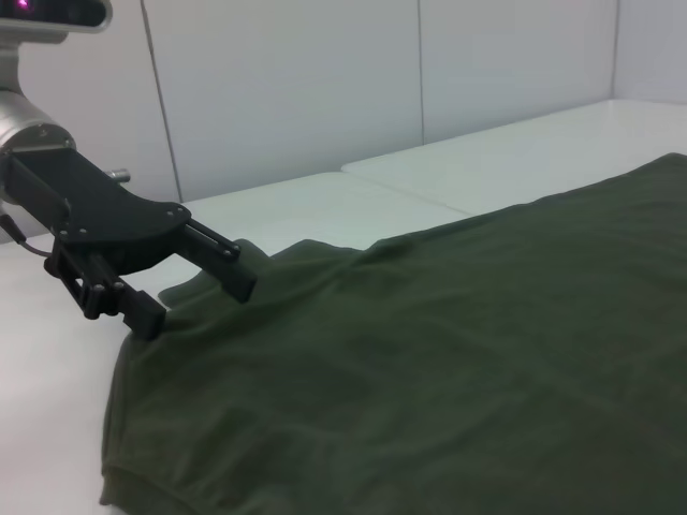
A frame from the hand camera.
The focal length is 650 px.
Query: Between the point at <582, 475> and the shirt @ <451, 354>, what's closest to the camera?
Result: Going with the point at <582, 475>.
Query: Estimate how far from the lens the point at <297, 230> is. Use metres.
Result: It's about 0.696 m away.
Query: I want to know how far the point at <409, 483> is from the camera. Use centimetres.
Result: The point at <409, 483> sits about 32.2 cm away.
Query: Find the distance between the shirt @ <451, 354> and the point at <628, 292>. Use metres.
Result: Close to 0.160 m.
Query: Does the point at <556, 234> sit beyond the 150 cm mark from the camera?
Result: No.
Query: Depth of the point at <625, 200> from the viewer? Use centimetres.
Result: Roughly 69.0 cm.
